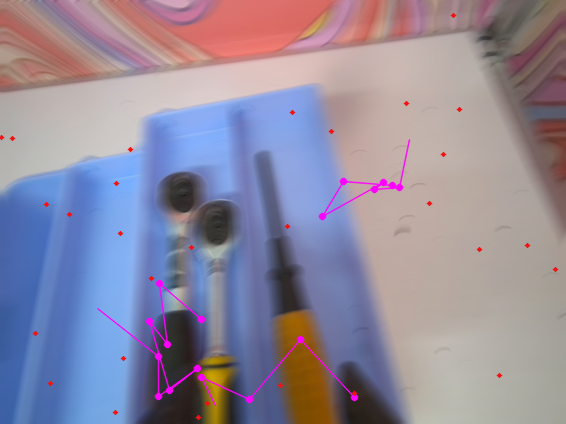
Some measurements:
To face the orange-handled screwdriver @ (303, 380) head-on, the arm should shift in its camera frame down.
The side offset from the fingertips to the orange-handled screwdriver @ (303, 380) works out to 1.9 cm to the right.
